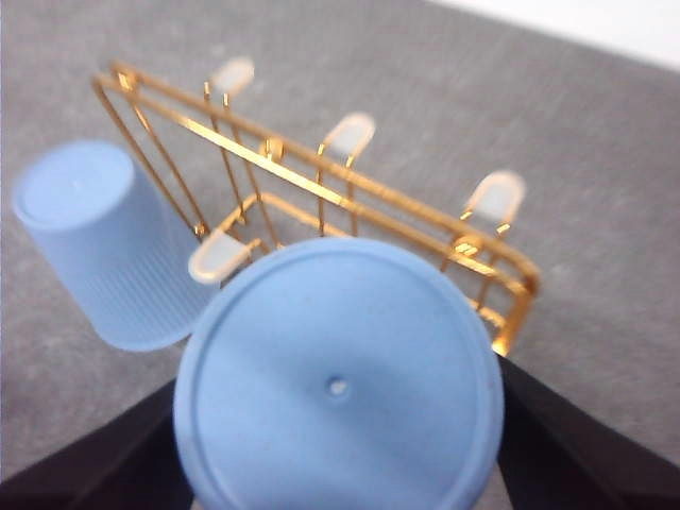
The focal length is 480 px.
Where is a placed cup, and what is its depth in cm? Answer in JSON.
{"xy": [102, 243], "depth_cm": 22.2}
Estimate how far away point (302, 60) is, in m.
0.499
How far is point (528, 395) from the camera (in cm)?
9.9
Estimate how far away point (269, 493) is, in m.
0.076
